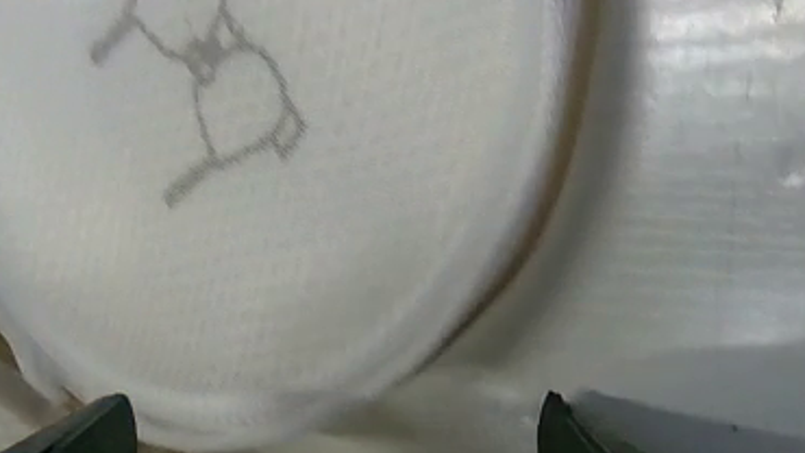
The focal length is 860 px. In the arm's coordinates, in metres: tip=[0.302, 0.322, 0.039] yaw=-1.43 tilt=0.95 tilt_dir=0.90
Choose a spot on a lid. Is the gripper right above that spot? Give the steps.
Lid: at (246, 46)
Spot straight below the gripper: (427, 387)
Gap right in the image ≈ -0.039 m
Gap up in the image ≈ 0.064 m
Image right, in the arm's axes = (cos(yaw), sin(yaw)) = (cos(-1.43), sin(-1.43)) = (0.140, -0.990)
Image up, in the arm's axes = (-sin(yaw), cos(yaw)) = (0.990, 0.140)
Move = gap right · image right + gap up · image up = -0.039 · (0.140, -0.990) + 0.064 · (0.990, 0.140) = (0.058, 0.048) m
Target = tip + move = (0.302, 0.322) + (0.058, 0.048) = (0.360, 0.370) m
Distance to move = √(0.058² + 0.048²) = 0.075 m
Lined up (within 0.02 m)? 0.075 ≥ 0.02, so no
